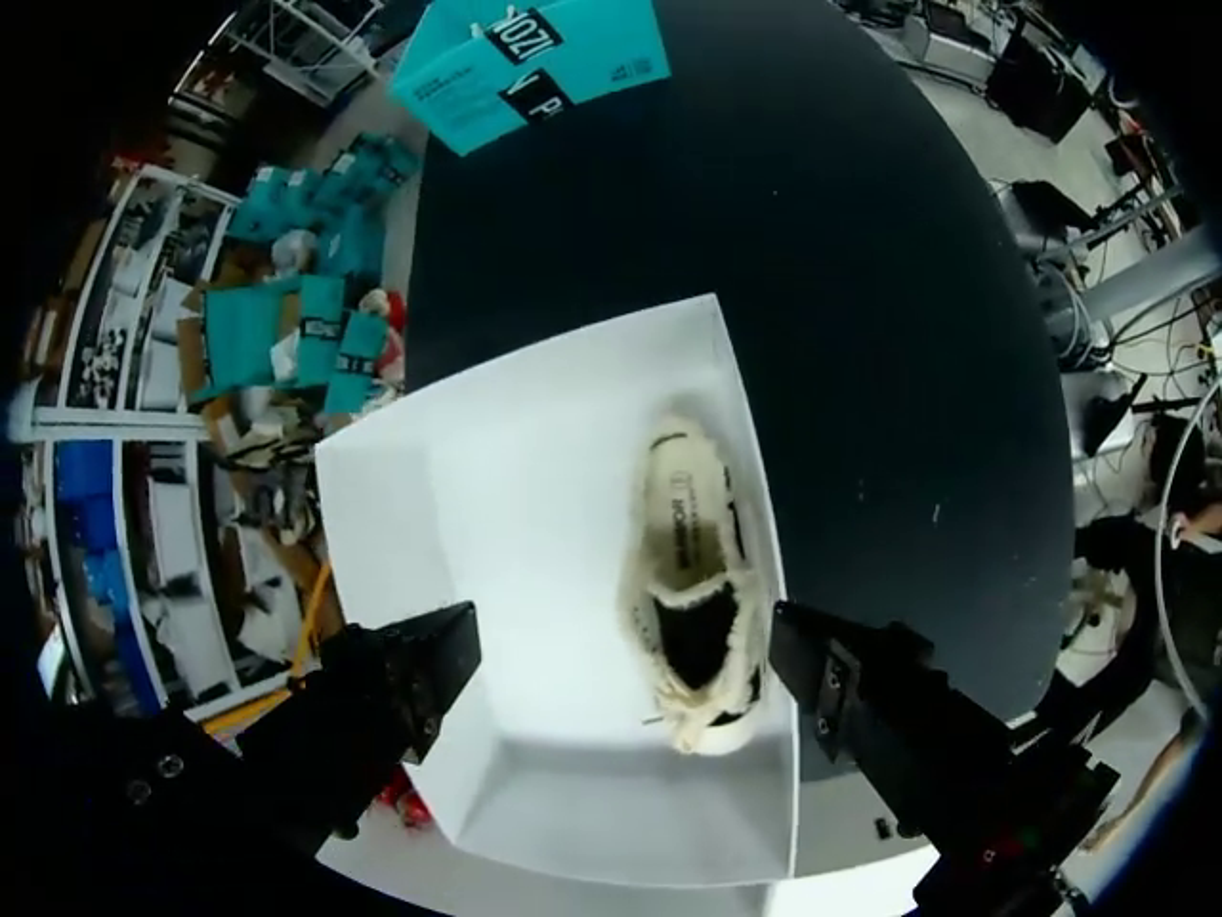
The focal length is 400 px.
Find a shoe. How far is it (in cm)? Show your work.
Pixel: (690, 591)
Edge pixels: (620, 606), (751, 570)
Size in the image = √((751 − 620)² + (606 − 570)²) = 136 px
Real size ≈ 7.9 cm
Distance = focal length × real size / size in the image = 400 × 7.9 / 136 = 23.2 cm
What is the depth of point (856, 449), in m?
0.278
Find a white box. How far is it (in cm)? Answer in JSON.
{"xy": [482, 488], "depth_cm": 35.7}
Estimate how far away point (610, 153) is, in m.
0.327
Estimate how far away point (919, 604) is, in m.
0.262
